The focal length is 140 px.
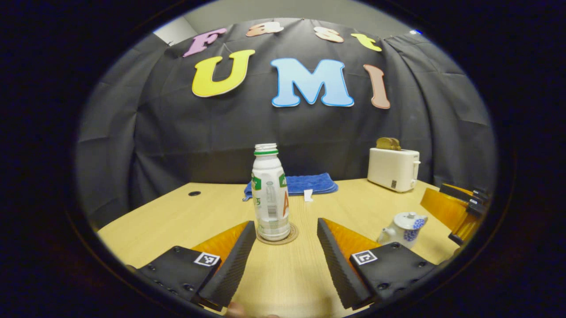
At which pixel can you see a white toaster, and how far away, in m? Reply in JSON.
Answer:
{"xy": [393, 168], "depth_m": 0.417}

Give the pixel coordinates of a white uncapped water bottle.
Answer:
(270,194)

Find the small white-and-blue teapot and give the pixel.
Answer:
(404, 227)

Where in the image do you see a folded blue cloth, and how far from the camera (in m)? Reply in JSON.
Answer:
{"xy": [309, 183], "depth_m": 0.515}

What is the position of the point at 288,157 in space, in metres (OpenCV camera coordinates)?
(0.018, -0.017, 0.598)

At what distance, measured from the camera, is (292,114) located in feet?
1.883

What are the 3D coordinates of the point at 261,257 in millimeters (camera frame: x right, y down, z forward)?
(-40, 189, 190)

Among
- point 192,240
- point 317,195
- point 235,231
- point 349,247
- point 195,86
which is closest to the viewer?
point 349,247

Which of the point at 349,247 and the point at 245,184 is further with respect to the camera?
the point at 245,184

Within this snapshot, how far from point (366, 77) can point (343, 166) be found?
595mm

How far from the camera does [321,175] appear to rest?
0.610 m

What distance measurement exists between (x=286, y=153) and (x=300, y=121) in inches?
6.72

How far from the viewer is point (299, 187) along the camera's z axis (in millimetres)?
490

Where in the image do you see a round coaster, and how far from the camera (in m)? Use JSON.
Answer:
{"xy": [292, 235], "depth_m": 0.252}

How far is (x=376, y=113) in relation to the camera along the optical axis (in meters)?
0.571

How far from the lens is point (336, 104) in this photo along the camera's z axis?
565 millimetres

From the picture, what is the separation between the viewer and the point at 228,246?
0.089 metres

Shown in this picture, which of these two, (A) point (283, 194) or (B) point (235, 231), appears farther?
(A) point (283, 194)

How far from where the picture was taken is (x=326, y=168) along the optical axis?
613 mm

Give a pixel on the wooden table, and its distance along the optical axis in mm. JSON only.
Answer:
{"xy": [177, 220], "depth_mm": 281}

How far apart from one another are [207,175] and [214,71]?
62.7 cm

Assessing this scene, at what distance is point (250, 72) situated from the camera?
0.548 meters

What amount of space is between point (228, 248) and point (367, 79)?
90.6 cm
